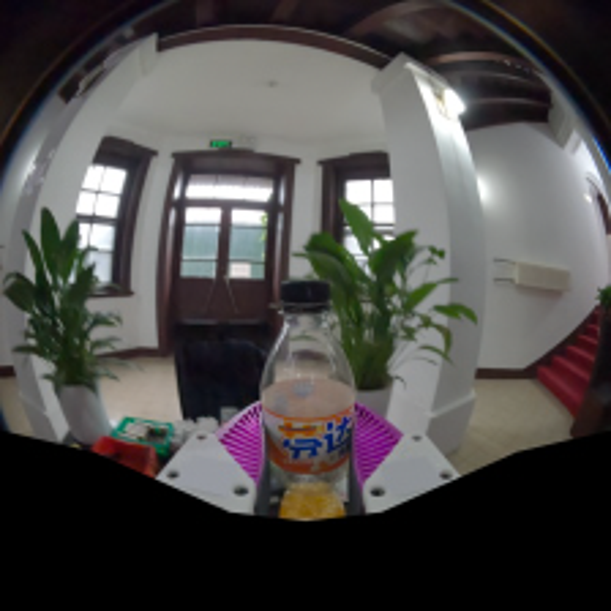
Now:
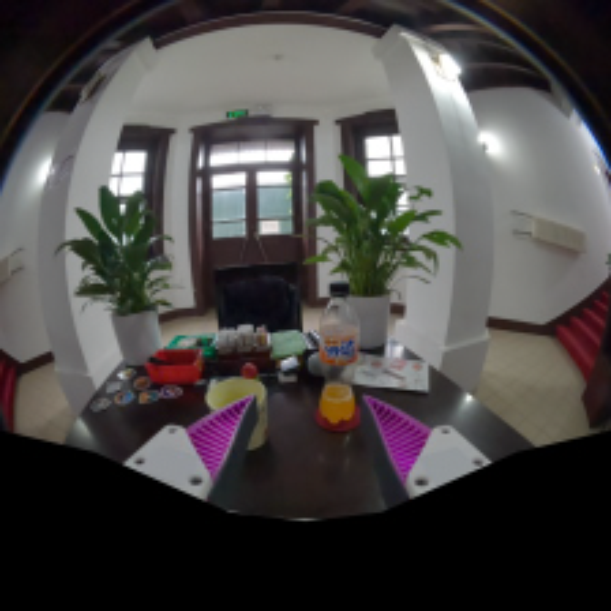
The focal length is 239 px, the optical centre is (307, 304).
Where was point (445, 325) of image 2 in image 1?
[433, 391]
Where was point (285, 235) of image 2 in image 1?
[255, 281]
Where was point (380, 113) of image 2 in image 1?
[367, 155]
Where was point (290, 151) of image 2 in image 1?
[268, 190]
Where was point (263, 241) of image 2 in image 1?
[232, 285]
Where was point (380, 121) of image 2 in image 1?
[365, 163]
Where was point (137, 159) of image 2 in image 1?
[116, 178]
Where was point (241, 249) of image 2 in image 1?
[209, 292]
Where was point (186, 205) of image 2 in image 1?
[157, 237]
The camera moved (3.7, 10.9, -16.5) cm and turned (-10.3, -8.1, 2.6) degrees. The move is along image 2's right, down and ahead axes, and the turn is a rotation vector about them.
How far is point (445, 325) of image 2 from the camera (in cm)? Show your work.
Match in image 1: (433, 391)
Lens distortion: too large to triangulate
Depth by eye ≈ 116.7 cm
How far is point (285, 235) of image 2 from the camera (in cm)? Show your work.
Match in image 1: (255, 281)
Lens distortion: small
With the camera's turn undone = (255, 281) rotated by (10.3, 8.1, -2.6) degrees = (287, 239)
Parallax in y = 239 − 235 = 4 px, too small to triangulate
Depth by eye ≈ 374.4 cm
